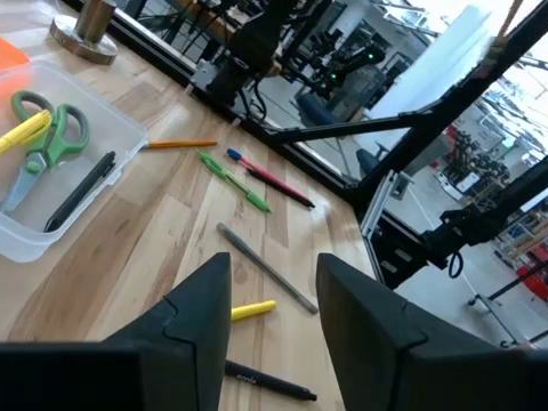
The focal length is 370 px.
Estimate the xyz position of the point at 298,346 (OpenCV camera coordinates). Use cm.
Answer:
(2.4, 14.0, 36.9)

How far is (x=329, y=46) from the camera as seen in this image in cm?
246.7

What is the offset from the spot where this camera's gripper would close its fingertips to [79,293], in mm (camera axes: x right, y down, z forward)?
(-141, 43, 143)

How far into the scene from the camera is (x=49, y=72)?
36.1 centimetres

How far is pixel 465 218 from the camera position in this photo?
85.1 centimetres

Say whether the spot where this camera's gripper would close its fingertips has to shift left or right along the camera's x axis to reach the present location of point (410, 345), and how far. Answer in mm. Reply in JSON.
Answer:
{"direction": "right", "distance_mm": 20}

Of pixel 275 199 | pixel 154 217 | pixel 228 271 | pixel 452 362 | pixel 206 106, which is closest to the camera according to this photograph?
pixel 452 362

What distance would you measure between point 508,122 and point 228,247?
541.7cm

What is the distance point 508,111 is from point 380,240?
495.4 centimetres

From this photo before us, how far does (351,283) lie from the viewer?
86 millimetres

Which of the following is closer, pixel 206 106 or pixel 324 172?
pixel 206 106

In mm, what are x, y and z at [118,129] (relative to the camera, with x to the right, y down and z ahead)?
(-170, -83, 390)

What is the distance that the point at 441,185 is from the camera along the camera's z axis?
16.317 feet

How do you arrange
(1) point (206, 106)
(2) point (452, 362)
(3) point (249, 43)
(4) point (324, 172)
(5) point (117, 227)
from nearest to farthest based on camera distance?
1. (2) point (452, 362)
2. (5) point (117, 227)
3. (3) point (249, 43)
4. (1) point (206, 106)
5. (4) point (324, 172)

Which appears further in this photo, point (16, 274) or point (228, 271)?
point (16, 274)

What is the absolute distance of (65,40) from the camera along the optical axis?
50.1cm

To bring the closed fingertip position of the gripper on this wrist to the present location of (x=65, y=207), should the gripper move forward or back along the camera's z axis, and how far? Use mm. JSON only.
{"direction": "forward", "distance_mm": 179}

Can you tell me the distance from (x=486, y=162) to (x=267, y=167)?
5.038 meters

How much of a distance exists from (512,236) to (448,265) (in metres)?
4.682

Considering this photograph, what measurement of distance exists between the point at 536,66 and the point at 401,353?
5846 millimetres

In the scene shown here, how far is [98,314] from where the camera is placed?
0.825 feet

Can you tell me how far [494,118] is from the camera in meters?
4.871

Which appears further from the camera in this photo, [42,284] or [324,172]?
[324,172]

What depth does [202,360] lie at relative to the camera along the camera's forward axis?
0.065 m

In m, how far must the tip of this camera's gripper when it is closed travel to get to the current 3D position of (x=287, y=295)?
0.324

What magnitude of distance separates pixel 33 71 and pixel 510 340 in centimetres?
455.1

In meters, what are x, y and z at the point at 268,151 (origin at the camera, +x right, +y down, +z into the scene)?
(-0.012, -0.108, 0.744)
